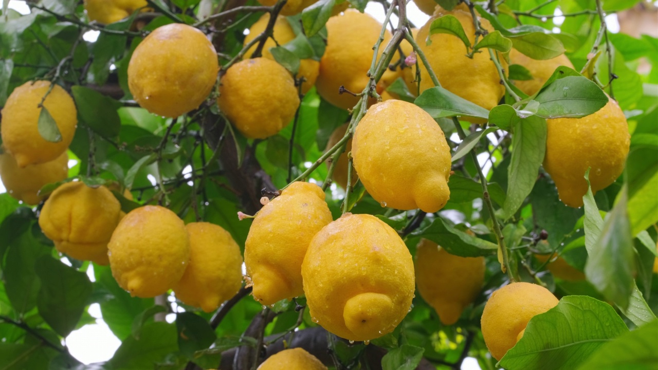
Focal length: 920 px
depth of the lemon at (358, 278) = 624 mm
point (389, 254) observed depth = 634 mm
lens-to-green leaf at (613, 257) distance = 461 mm
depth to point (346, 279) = 625 mm
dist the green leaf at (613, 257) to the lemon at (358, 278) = 205 mm
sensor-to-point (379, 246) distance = 632 mm
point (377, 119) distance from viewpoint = 676 mm
